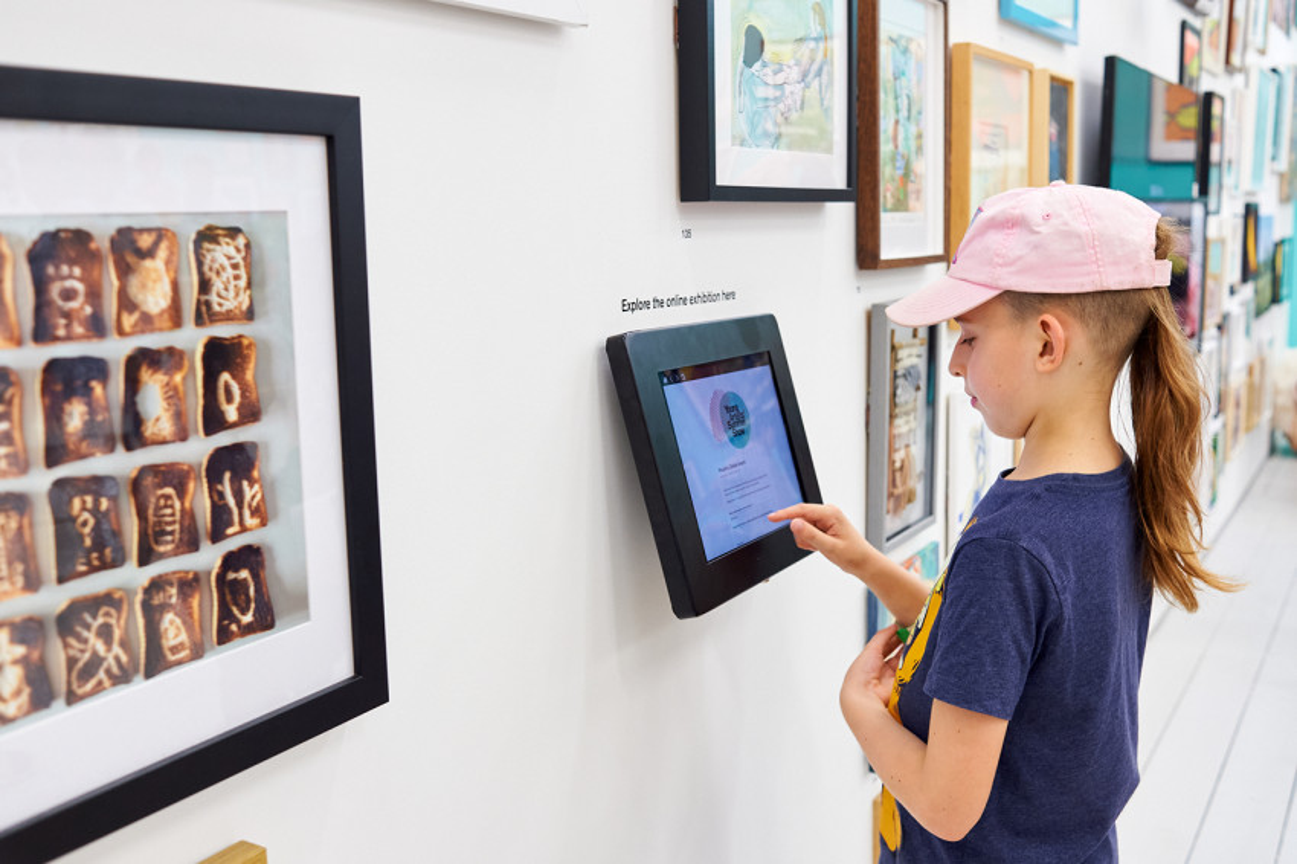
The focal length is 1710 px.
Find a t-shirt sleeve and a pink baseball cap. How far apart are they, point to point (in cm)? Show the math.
T-shirt sleeve: pixel (989, 626), depth: about 143.2 cm
Pink baseball cap: pixel (1045, 251), depth: about 148.3 cm
Offset across the image: about 32.4 cm
Depth offset = 148.3 - 143.2 = 5.1 cm
Straight-line distance = sqrt(offset across the image^2 + depth offset^2) = sqrt(32.4^2 + 5.1^2) = 32.8 cm
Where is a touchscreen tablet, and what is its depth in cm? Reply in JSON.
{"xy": [714, 451], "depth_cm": 168.5}
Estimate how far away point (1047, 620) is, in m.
1.450
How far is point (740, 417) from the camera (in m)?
1.737
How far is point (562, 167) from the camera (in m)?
1.499
